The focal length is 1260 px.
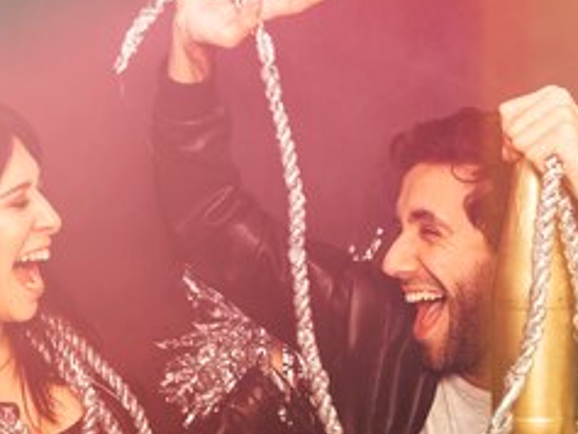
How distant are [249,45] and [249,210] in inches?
11.8

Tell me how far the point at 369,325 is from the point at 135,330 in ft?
1.36

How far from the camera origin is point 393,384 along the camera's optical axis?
7.27ft

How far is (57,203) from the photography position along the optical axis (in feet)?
7.14

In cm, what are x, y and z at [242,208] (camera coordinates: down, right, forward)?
(-1, -8, 222)

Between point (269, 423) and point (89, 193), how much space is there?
0.51m

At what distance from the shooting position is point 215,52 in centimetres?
224

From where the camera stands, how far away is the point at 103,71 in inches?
88.2

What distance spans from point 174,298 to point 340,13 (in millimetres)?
607

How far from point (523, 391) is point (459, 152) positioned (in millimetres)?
443

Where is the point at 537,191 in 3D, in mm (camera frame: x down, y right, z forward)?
(-42, 423, 2178)

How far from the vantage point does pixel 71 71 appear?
2227 millimetres

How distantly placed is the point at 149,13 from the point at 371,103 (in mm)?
432

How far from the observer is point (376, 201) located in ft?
7.50

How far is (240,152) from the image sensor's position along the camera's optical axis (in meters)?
2.26

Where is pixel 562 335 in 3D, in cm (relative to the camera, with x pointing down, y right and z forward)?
(20, 46, 216)

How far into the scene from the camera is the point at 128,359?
2.17 meters

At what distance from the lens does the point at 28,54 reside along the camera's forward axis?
2211 mm
